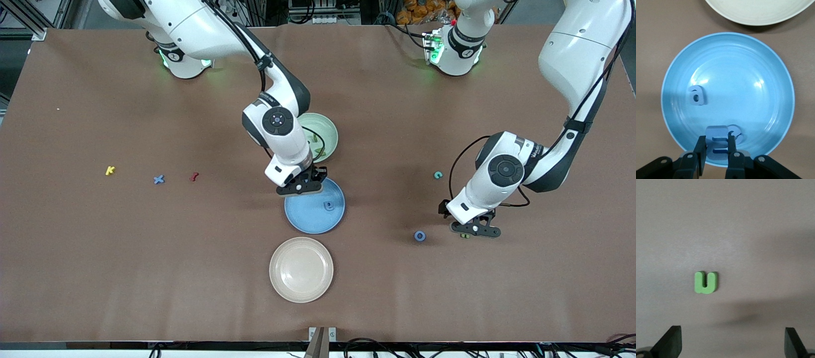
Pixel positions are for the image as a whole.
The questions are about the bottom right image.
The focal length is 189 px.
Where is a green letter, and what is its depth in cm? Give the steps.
Position in the image: (704, 284)
Opposite edges: (694, 282), (718, 282)
Size in the image = 718 - 694 = 24 px
Actual size: about 2.6 cm
Distance from the camera = focal length * actual size / size in the image = 189 * 2.6 / 24 = 20.5 cm
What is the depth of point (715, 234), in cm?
20.8
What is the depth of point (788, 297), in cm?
20.3
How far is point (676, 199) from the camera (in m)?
0.209
